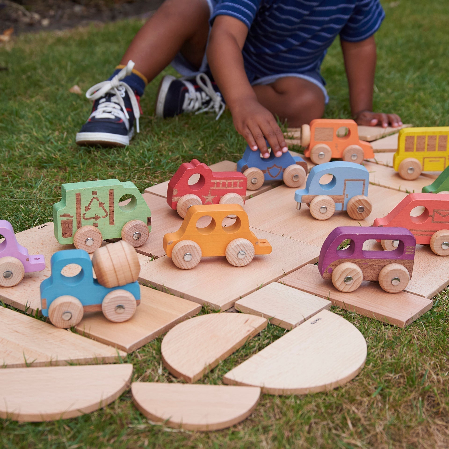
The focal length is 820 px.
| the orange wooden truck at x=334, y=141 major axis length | 10.4 cm |
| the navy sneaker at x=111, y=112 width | 8.7 cm |
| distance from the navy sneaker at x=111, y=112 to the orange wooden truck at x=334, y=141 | 32.8 cm |
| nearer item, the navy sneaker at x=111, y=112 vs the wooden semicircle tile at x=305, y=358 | the wooden semicircle tile |
